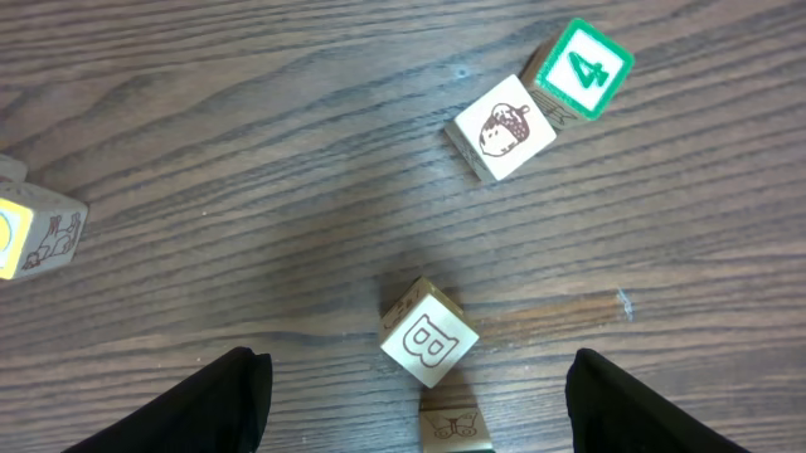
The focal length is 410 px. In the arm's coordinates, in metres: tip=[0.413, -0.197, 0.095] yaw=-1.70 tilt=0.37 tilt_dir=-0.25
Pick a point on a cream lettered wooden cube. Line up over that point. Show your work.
Cream lettered wooden cube: at (43, 218)
Going straight down, the gripper lands at: (392, 279)
Error right in the image ≈ -0.139 m
Error up in the image ≈ 0.030 m
Image right, in the arm's axes = (cos(yaw), sin(yaw)) = (cos(-1.70), sin(-1.70)) = (-0.129, -0.992)
Image up, in the arm's axes = (-sin(yaw), cos(yaw)) = (0.992, -0.129)
Move = error right · image right + error up · image up = -0.139 · (-0.129, -0.992) + 0.030 · (0.992, -0.129) = (0.048, 0.134) m
Target = tip + move = (0.413, -0.197) + (0.048, 0.134) = (0.461, -0.063) m
Distance to move = √(0.048² + 0.134²) = 0.142 m
Already lined up (within 0.02 m)? 0.142 ≥ 0.02, so no
